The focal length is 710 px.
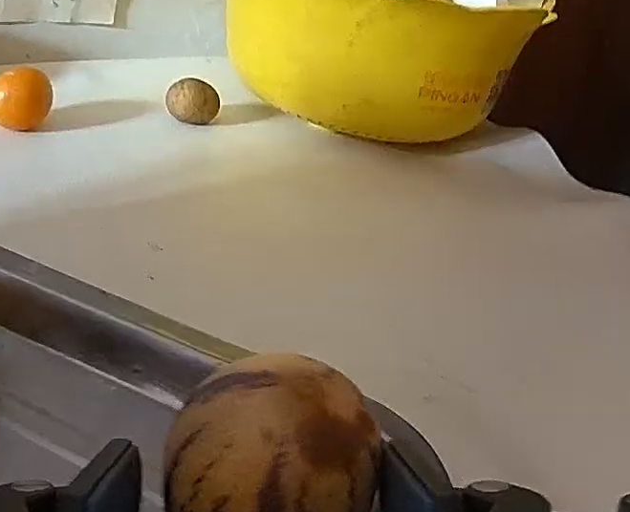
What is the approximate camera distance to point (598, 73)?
1.815 ft

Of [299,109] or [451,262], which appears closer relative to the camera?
[451,262]

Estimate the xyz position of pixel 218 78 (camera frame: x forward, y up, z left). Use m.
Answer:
(0.459, 0.117, 0.062)

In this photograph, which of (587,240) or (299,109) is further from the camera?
(299,109)

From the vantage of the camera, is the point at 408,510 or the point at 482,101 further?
the point at 482,101

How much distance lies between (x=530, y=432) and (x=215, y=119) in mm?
258

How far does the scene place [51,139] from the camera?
0.338 m

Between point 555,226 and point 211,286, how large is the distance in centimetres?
20.0

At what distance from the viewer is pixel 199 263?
269 mm

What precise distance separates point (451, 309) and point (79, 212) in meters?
0.155

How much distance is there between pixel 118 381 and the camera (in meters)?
0.201

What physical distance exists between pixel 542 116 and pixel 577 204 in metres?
0.163

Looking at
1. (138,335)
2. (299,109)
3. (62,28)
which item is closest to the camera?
(138,335)

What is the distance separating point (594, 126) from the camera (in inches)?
23.15

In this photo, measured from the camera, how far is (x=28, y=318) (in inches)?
8.28

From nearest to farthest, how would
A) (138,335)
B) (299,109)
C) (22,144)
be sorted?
(138,335)
(22,144)
(299,109)

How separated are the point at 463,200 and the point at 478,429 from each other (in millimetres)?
174

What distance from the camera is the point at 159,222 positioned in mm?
288

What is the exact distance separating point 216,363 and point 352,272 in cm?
9.7

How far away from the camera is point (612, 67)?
56.0 centimetres

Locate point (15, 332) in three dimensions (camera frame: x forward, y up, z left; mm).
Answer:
(209, -24, 93)

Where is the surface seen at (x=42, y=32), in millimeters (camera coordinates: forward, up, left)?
(427, 148, 175)

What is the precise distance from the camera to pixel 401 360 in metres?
0.240
